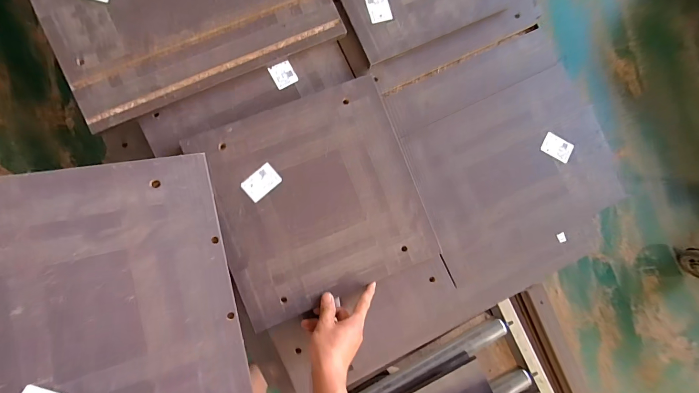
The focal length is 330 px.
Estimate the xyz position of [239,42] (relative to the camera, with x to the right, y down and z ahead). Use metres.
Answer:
(-0.195, -0.274, 0.577)

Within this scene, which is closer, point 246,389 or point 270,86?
point 246,389

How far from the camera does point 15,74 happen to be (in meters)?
1.090

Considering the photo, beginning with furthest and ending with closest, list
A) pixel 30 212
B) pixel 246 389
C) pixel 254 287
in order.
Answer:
pixel 254 287, pixel 246 389, pixel 30 212

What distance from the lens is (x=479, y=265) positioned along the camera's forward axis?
24.38 inches

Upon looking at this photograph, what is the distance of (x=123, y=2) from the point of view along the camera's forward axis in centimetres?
55.7

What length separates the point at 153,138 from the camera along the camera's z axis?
56.5 cm

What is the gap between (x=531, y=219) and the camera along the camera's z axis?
0.644 metres

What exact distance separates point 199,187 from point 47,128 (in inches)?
42.93

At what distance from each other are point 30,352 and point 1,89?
4.260ft

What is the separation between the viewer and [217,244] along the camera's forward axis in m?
0.435

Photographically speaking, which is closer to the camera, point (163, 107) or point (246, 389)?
point (246, 389)

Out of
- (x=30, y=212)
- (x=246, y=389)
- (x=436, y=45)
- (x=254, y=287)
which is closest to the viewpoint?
(x=30, y=212)

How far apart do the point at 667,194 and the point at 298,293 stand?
1.674 metres

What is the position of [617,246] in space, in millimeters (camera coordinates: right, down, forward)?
(1079, 203, 1308)

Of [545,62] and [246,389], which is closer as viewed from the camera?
[246,389]

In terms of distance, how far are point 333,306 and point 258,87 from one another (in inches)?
16.08

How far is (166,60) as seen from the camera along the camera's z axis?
558mm

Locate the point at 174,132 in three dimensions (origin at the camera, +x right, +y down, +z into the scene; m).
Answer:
(-0.307, -0.113, 0.570)

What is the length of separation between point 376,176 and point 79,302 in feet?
1.453

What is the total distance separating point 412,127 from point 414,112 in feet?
0.097

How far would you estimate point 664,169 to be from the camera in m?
1.322

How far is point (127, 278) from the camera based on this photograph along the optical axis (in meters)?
0.390
